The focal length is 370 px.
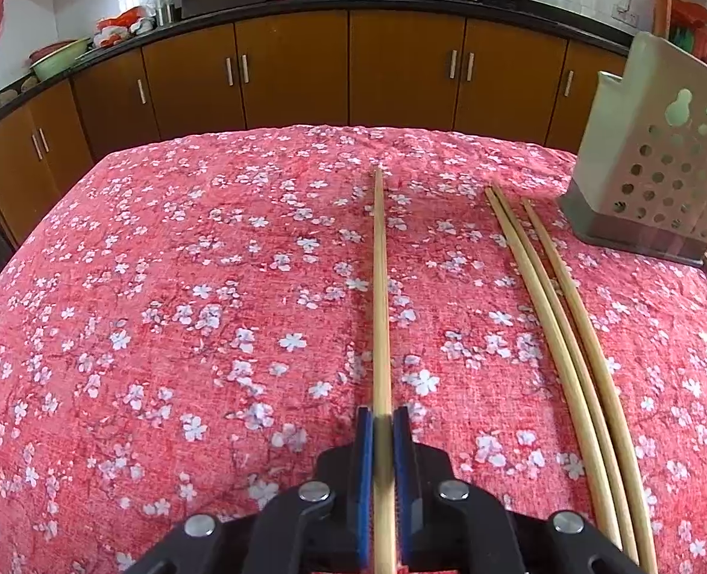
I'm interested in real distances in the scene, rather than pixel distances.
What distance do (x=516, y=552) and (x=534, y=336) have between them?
120 millimetres

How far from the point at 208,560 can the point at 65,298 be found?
8.06 inches

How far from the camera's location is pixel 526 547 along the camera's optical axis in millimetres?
56

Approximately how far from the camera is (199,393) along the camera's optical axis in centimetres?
13.7

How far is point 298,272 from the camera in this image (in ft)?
0.606

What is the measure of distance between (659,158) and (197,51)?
1374 millimetres

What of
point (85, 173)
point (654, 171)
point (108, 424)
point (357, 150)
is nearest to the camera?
point (108, 424)

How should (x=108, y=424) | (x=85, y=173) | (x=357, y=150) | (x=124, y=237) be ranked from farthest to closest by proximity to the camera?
1. (x=85, y=173)
2. (x=357, y=150)
3. (x=124, y=237)
4. (x=108, y=424)

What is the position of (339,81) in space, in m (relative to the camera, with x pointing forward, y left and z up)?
(1.143, 0.060, 0.713)

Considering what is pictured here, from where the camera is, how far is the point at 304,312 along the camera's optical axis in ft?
0.543

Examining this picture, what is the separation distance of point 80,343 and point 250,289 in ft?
0.329

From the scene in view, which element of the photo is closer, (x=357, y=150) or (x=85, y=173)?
(x=357, y=150)

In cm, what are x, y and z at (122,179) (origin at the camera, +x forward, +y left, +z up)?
(28.5, 21.4, 10.4)

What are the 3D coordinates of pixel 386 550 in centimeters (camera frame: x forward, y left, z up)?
(9.2, -0.9, -8.0)

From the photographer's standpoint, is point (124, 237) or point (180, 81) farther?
point (180, 81)

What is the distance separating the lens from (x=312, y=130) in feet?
1.046

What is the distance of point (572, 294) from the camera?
0.165m

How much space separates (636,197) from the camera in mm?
176

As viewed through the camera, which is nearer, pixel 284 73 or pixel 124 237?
pixel 124 237

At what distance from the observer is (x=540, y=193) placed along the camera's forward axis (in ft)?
0.806

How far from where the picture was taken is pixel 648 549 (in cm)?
7.5

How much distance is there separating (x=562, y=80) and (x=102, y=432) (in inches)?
59.41

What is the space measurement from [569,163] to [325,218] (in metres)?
0.235
